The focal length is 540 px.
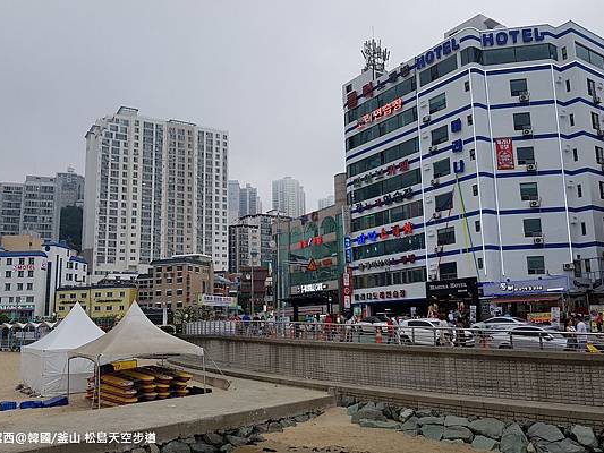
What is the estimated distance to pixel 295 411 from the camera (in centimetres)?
1516

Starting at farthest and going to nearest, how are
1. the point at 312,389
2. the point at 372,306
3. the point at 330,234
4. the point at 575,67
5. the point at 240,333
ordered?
the point at 330,234, the point at 372,306, the point at 575,67, the point at 240,333, the point at 312,389

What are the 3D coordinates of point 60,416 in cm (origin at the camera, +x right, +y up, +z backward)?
(-578, -455, -1291)

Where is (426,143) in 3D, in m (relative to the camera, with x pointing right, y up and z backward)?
(10.85, 7.24, -46.43)

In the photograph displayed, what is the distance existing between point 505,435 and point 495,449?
42 cm

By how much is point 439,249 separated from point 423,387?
28.8m

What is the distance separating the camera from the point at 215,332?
101 ft

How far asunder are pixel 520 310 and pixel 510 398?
27218mm

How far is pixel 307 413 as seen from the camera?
15.5m

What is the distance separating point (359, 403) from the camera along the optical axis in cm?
1636

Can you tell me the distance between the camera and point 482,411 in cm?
1365

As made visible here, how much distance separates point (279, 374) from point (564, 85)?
34.4 m

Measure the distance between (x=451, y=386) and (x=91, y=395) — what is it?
1275 centimetres

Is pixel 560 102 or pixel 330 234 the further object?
pixel 330 234

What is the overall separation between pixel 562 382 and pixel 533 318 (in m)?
17.9

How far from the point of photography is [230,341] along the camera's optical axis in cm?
2765

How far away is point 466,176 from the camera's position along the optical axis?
137 feet

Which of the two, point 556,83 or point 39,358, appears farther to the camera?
point 556,83

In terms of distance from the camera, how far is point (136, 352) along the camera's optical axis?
1724 centimetres

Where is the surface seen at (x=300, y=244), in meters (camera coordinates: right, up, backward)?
(-0.13, -2.18, -66.38)

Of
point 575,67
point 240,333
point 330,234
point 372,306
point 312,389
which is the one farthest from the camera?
point 330,234

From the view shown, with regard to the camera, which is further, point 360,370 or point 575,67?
point 575,67

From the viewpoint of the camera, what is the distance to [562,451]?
455 inches
